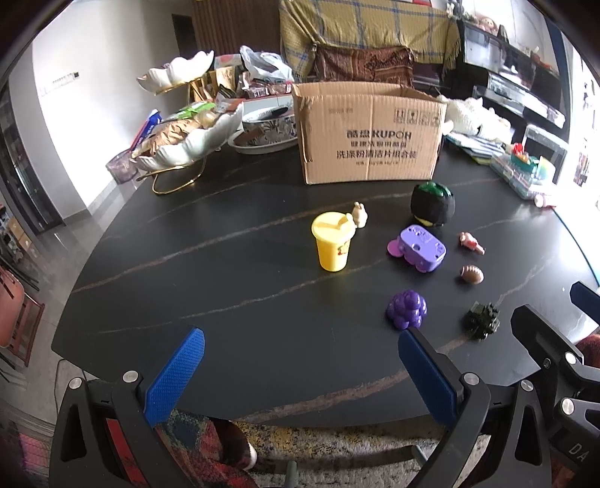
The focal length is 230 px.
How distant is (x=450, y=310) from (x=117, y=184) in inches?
102.26

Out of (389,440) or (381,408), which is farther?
(389,440)

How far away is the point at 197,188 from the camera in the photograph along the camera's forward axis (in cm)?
41.7

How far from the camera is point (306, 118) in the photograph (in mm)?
273

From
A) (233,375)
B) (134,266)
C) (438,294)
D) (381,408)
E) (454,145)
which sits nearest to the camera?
(381,408)

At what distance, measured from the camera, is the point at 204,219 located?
0.345 metres

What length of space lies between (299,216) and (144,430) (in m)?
0.304

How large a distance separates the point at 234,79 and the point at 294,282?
1610mm

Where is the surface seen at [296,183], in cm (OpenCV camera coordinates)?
(-0.7, -13.3, 37.9)

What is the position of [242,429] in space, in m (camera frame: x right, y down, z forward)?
(-0.146, 0.422, 0.458)

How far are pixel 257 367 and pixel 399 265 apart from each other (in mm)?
190

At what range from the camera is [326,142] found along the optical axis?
305 millimetres

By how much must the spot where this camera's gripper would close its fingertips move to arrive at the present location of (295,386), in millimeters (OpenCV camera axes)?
(-4, 75, 52)

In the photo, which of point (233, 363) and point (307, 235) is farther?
point (307, 235)

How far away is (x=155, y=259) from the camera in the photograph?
30.2cm

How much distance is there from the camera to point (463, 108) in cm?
39.7

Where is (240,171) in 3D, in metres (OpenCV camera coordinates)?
(-0.121, -0.182, 0.435)

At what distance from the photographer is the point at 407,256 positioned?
0.242 meters

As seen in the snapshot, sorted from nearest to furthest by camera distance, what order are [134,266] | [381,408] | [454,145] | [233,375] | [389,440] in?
[381,408]
[233,375]
[134,266]
[389,440]
[454,145]

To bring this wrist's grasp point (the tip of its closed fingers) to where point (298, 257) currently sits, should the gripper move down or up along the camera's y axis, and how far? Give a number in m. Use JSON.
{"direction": "up", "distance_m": 0.039}

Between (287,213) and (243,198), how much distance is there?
94 millimetres

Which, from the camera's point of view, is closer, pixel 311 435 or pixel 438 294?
pixel 438 294

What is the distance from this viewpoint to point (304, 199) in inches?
13.66

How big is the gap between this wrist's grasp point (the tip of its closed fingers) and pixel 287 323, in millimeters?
97

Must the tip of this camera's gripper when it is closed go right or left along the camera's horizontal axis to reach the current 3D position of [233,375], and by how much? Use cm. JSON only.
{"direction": "left", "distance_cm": 6.3}

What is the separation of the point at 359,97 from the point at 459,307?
0.951 ft

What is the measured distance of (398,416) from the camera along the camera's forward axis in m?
0.152
